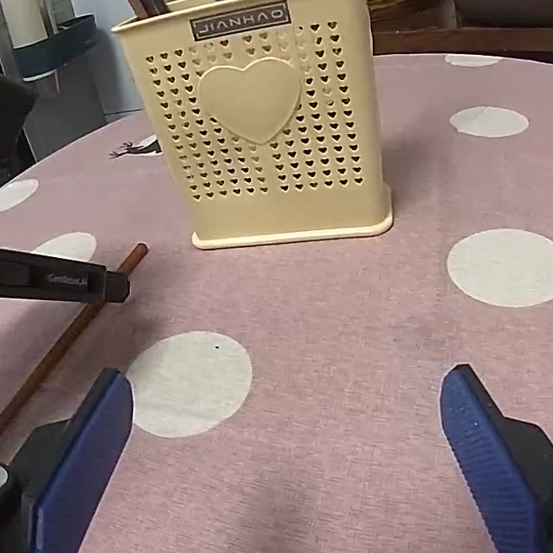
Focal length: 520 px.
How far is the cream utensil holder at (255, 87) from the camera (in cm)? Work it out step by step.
Real size ~ 12.9 cm
Opposite edges: (153, 126), (376, 100)
Size in pixels = sqrt((376 - 153)**2 + (126 - 100)**2) = 225 px
Depth = focal length * real size / size in pixels = 520 * 12.9 / 225 = 29.8 cm
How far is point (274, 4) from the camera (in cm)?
24.3
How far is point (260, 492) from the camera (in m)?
0.188
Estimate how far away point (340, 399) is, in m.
0.220
